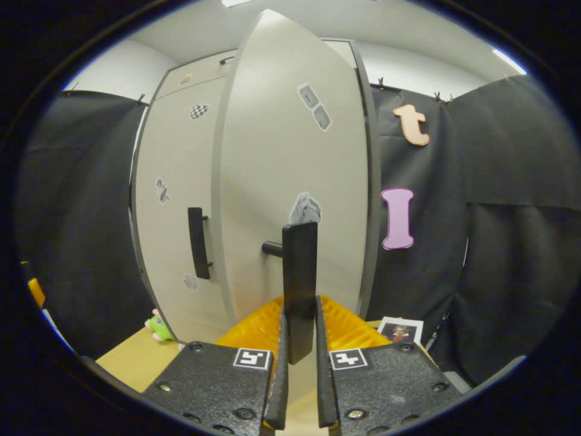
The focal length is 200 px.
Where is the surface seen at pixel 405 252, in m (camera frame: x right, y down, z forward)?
(0.571, 0.192, 0.833)

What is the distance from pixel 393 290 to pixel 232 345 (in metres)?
1.04

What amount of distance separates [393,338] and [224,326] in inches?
21.86

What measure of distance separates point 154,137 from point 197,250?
32.1cm

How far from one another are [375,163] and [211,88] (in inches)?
15.40

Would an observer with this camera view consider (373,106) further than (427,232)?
No

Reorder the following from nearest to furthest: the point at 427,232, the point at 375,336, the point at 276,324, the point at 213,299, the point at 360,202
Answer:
the point at 375,336 → the point at 276,324 → the point at 360,202 → the point at 213,299 → the point at 427,232

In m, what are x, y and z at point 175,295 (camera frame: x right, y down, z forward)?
(-0.283, 0.209, 0.377)

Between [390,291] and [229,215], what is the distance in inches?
40.31

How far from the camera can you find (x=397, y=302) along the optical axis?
0.86m

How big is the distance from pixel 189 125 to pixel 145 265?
0.39 meters

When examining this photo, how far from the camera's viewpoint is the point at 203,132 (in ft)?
1.06

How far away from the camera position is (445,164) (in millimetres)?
737

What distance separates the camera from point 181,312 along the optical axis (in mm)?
387

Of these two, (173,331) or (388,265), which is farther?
(388,265)

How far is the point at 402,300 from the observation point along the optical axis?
2.804 feet

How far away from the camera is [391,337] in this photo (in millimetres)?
487

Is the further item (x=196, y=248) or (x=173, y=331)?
(x=173, y=331)

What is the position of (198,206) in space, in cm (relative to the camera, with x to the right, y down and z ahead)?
(-17.5, -2.6, 33.8)

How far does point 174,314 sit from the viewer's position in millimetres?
394

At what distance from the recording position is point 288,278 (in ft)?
0.38

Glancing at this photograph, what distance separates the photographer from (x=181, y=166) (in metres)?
0.33

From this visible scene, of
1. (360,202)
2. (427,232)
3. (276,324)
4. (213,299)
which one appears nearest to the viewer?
(276,324)
